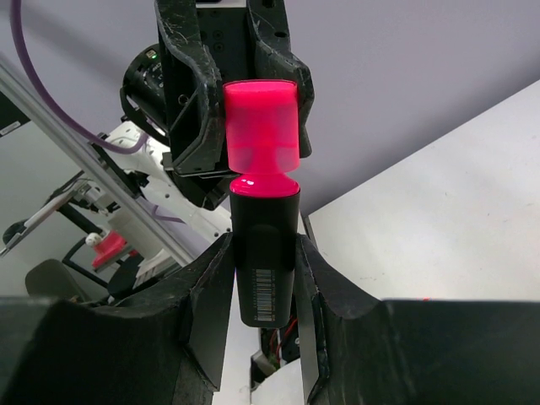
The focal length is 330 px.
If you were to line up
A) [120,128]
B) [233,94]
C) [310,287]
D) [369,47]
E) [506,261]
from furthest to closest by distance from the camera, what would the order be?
[369,47] → [120,128] → [506,261] → [233,94] → [310,287]

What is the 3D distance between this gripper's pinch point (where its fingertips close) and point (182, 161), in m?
0.059

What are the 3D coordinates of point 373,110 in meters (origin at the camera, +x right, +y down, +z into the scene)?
(0.208, -0.195, 0.715)

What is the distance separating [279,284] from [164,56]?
139 millimetres

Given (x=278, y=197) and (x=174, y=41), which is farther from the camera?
(x=174, y=41)

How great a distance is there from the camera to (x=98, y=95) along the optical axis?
637 millimetres

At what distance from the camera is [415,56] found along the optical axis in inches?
26.52

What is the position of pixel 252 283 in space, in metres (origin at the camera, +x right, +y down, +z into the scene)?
(-0.011, 0.037, 0.147)

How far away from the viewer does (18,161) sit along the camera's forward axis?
1925 millimetres

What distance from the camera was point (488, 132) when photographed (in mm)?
621

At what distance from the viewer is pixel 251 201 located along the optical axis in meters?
0.127

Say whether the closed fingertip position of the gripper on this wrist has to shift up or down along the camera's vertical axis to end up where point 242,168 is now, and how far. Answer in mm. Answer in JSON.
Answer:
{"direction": "up", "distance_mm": 31}

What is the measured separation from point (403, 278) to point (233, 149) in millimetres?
427

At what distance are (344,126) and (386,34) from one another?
0.196m

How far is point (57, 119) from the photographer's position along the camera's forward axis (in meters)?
0.649

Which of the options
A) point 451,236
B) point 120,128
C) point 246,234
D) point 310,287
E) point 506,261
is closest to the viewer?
point 310,287

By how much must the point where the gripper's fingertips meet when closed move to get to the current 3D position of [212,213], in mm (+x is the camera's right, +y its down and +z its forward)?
(-92, 2, 347)

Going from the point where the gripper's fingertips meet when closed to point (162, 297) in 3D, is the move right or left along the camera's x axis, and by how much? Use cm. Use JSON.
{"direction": "left", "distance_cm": 2.2}

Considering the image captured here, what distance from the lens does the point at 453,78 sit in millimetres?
696

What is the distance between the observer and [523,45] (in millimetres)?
678

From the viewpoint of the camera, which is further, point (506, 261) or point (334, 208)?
point (334, 208)

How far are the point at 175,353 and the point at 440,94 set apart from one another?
31.28 inches

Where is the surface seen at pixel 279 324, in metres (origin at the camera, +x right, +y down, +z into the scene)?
(0.001, 0.061, 0.161)

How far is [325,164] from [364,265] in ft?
0.958

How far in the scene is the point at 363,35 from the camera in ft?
2.133

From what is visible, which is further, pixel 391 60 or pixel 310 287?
pixel 391 60

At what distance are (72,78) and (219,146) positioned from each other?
634 millimetres
